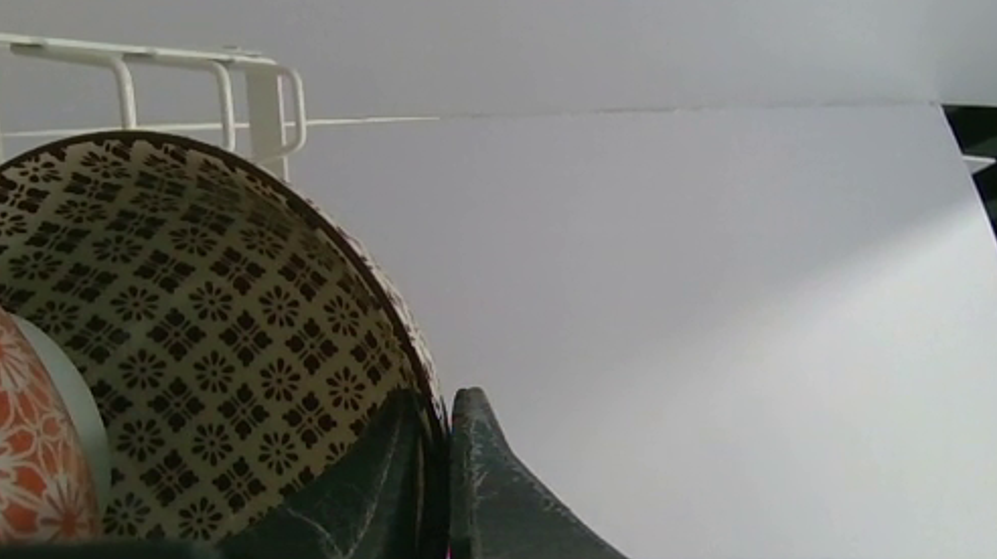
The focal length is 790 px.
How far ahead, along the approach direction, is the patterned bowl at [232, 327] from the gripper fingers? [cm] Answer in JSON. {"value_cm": 2.6}
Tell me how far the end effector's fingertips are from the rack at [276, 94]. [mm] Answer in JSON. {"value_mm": 167}
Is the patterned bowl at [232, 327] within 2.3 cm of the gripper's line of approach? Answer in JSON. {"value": false}
